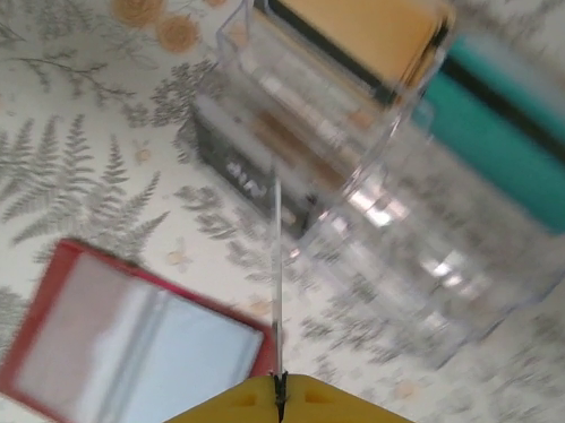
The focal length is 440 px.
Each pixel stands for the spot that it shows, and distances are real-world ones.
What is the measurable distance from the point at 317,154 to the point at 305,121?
24 millimetres

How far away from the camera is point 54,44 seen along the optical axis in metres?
0.32

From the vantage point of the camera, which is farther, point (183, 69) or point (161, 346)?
point (183, 69)

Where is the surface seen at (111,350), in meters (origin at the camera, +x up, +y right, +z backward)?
(-0.084, -0.104, -0.262)

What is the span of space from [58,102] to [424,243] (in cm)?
26.6

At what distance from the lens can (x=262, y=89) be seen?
0.30 m

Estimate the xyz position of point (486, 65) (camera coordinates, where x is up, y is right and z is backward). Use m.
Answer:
(0.055, 0.077, -0.170)

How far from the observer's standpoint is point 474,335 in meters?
0.26

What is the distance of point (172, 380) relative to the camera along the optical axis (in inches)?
10.08

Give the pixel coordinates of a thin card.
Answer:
(279, 253)

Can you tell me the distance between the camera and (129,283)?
0.27 meters

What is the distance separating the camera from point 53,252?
0.28 m

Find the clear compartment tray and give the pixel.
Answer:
(361,173)

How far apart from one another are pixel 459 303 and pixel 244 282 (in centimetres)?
13.0

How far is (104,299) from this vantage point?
270mm

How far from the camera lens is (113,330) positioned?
0.869 feet

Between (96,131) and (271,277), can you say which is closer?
(271,277)

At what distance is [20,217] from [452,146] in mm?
273

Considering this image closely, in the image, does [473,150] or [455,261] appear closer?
[473,150]
